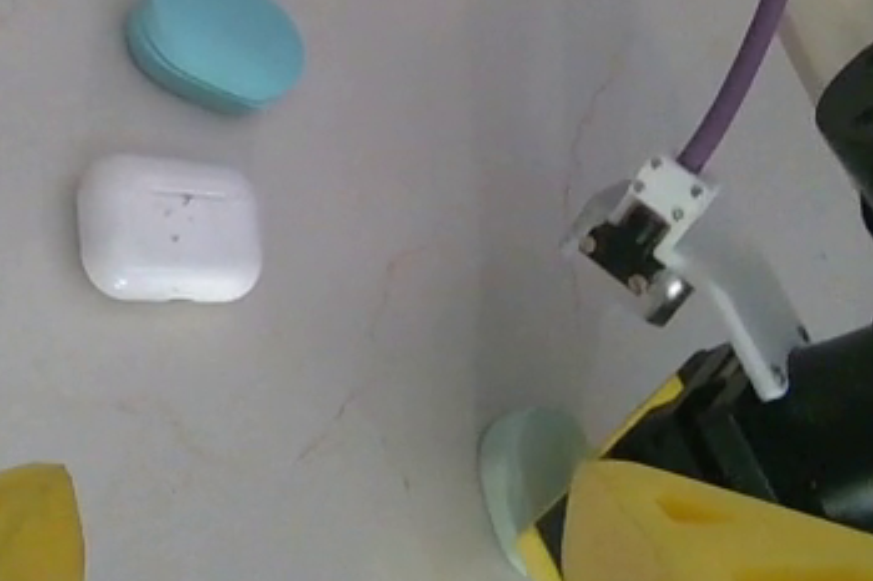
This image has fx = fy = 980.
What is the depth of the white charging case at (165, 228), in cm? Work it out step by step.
Real span: about 5.5 cm
Endpoints: (77, 226), (257, 231)
Span in pixels = sqrt((257 - 77)^2 + (231 - 226)^2) = 180 px
Distance from the camera = focal length * real span / span in pixels = 980 * 5.5 / 180 = 29.9 cm
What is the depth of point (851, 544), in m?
0.073
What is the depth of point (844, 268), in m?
0.577
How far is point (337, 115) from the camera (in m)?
0.377
